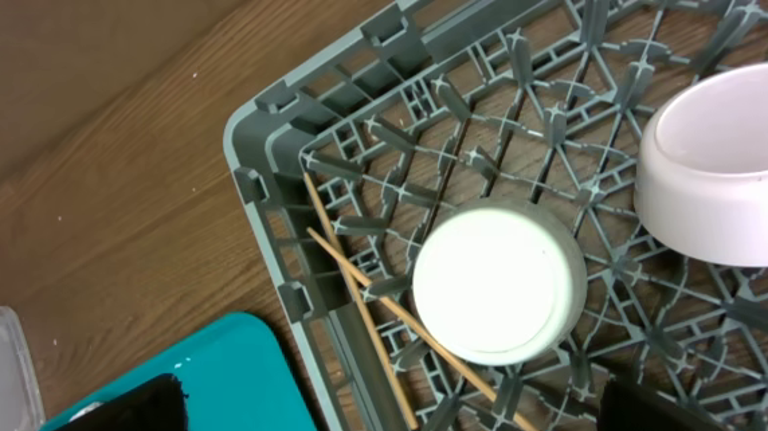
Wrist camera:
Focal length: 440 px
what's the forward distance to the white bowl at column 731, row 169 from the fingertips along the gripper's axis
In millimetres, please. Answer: about 132 mm
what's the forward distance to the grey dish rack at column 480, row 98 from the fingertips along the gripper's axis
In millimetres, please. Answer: about 303 mm
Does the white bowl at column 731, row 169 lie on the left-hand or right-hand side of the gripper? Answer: right
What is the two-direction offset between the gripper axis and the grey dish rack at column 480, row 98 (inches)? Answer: 2.8 in to the right, then 1.1 in up
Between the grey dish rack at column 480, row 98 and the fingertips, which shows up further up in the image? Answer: the grey dish rack at column 480, row 98
